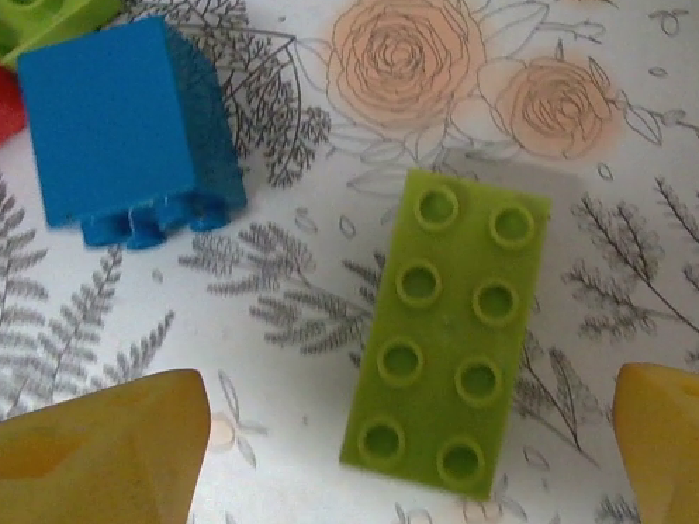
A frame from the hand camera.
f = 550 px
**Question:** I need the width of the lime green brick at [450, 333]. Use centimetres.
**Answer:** 3.1

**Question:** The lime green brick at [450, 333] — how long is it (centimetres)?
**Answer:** 6.1

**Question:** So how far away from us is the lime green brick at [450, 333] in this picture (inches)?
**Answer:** 4.4

